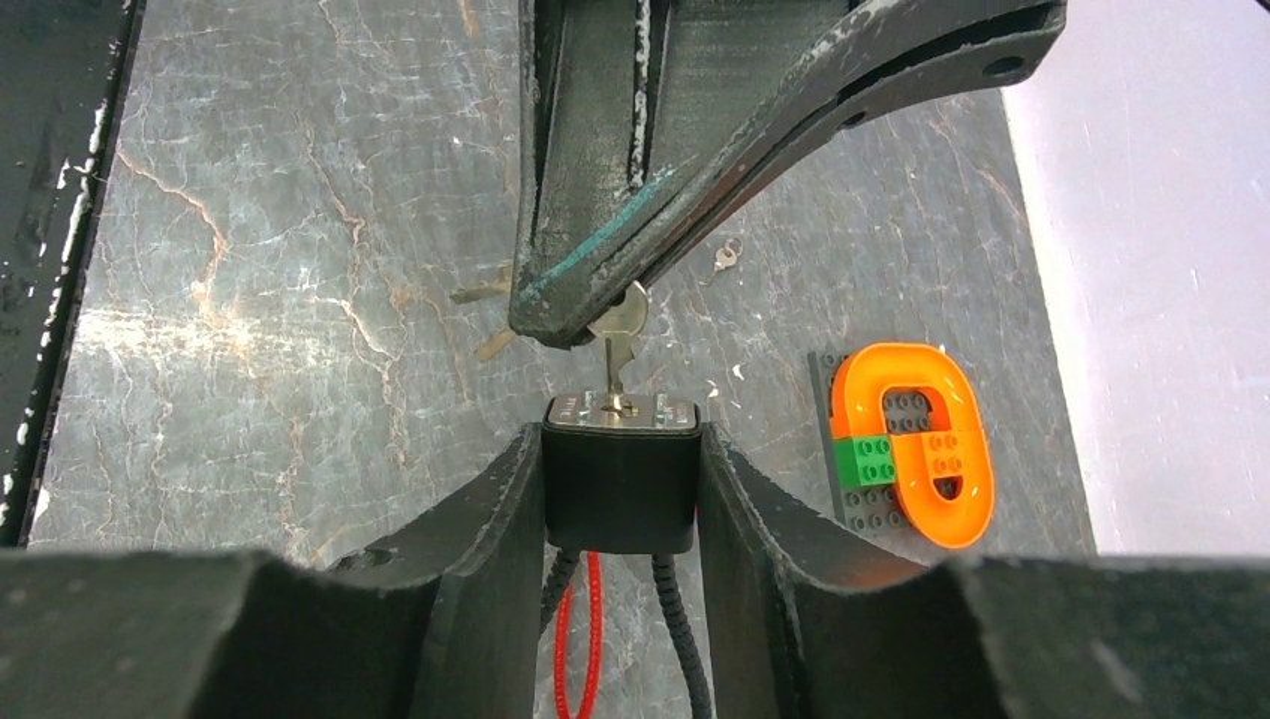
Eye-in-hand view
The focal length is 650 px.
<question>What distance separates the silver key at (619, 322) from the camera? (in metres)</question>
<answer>Roughly 0.136 m.</answer>
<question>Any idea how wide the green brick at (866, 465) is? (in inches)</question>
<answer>It measures about 1.4 in.</answer>
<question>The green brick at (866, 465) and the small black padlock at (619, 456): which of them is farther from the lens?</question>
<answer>The green brick sits farther back.</answer>
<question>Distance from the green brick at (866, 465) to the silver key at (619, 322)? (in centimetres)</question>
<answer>Around 33.0 cm.</answer>
